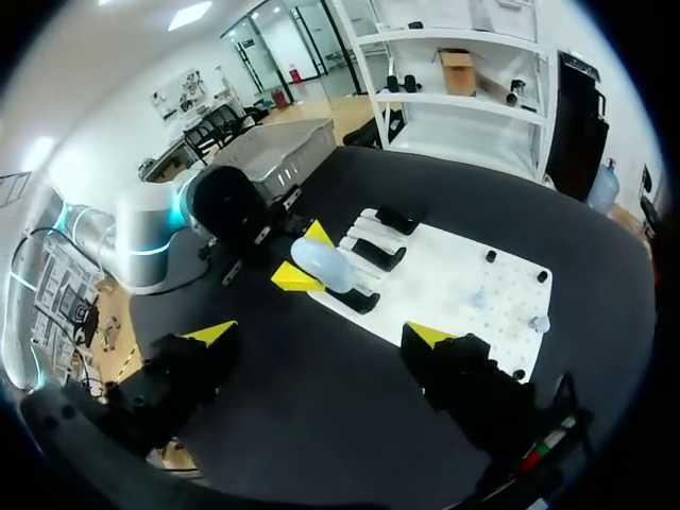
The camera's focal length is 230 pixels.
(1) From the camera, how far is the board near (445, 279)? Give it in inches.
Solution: The board near (445, 279) has a depth from the camera of 9.1 inches.
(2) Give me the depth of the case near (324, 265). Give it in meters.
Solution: The camera sees the case near (324, 265) at a depth of 0.160 meters.
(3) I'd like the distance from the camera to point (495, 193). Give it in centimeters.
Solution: The camera is separated from point (495, 193) by 27.7 centimeters.
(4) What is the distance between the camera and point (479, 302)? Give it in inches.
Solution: The z-distance from the camera to point (479, 302) is 7.9 inches.
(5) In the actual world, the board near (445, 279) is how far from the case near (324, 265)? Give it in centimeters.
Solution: Measured in 3D, the distance from the board near (445, 279) to the case near (324, 265) is 15.8 centimeters.
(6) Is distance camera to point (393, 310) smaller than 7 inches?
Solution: no
